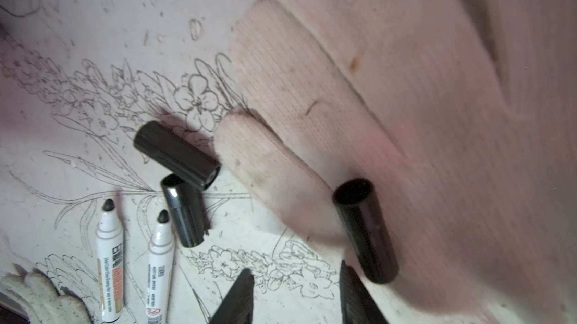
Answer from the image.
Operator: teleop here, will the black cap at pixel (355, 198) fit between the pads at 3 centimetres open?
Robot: yes
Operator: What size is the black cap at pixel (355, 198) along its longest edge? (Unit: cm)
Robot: 3.6 centimetres
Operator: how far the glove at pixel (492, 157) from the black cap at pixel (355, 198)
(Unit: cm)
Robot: 4.0 centimetres
